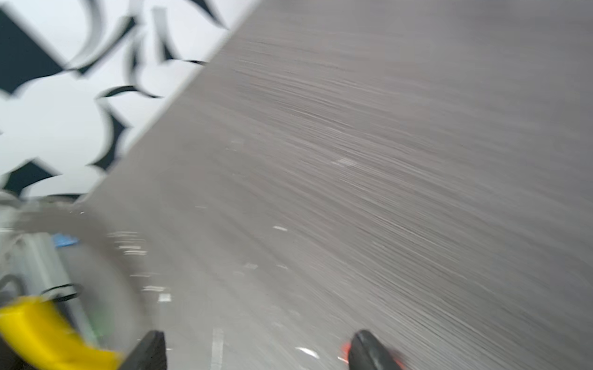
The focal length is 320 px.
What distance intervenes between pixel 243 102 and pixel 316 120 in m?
0.159

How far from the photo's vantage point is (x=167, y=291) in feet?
1.367

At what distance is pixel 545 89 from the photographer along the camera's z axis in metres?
0.391

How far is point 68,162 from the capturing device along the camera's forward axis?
0.602 m

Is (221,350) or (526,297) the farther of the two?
(221,350)

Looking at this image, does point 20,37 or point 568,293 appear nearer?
point 568,293

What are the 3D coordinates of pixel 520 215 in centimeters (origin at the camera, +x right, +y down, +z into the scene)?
(21.2, 2.6, 33.4)

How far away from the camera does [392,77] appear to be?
1.561 feet

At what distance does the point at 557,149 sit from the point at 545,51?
0.139 metres

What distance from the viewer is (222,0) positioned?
28.72 inches

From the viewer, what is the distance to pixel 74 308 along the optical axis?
0.445 m

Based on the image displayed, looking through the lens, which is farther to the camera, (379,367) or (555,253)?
(555,253)

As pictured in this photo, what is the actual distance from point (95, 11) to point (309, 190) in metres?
0.519

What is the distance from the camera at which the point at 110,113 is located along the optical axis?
628 millimetres

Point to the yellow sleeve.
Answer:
[53,344]

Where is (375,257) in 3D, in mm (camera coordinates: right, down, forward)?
(81, 72, 356)

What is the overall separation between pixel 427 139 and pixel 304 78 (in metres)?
0.232

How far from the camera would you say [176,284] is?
41.8 cm
